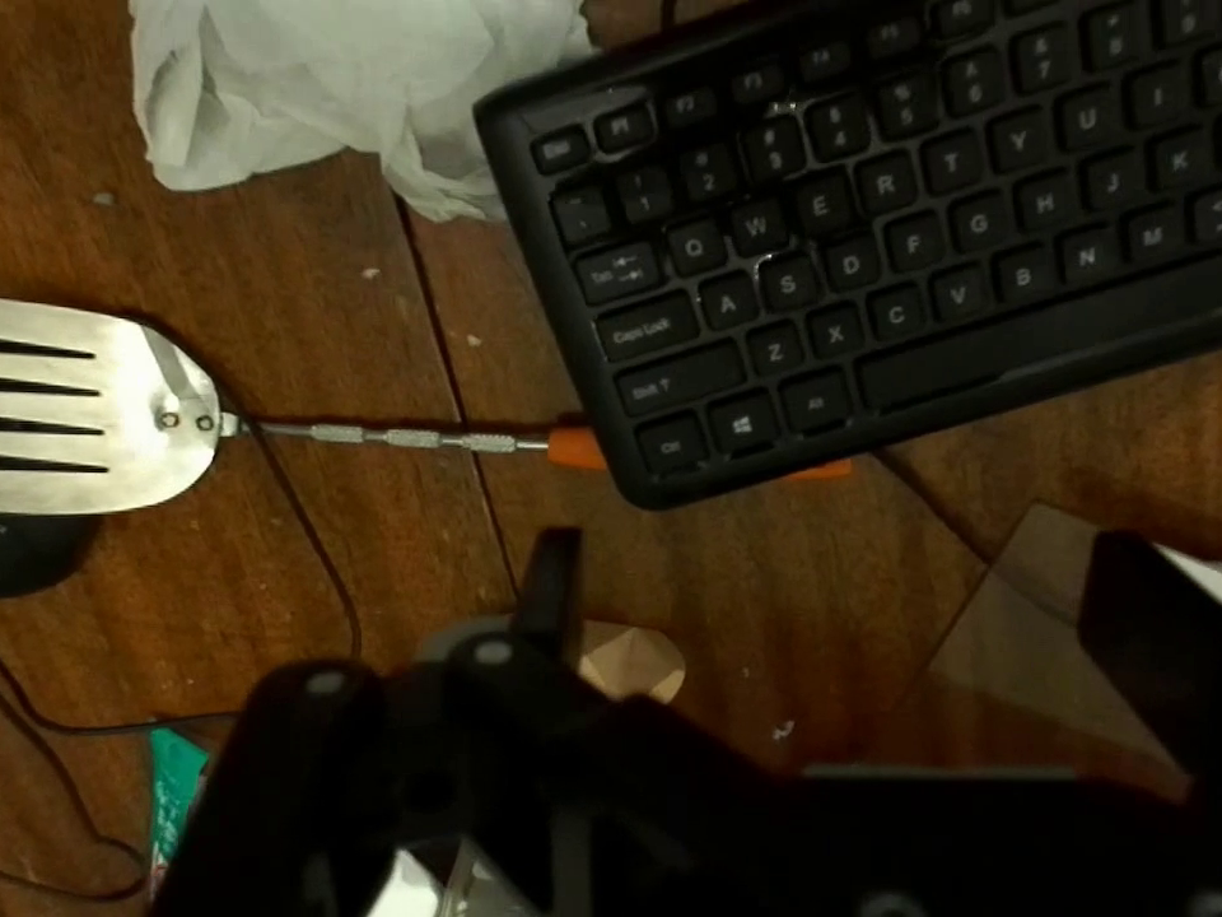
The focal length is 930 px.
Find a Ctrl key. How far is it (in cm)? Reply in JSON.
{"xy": [672, 441], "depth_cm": 29.8}
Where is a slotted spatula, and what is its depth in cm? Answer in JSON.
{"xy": [66, 405], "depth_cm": 31.4}
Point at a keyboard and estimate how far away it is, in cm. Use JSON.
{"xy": [892, 214], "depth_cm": 27.2}
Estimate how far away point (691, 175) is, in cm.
26.5
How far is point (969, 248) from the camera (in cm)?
27.4
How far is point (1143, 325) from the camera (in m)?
0.285
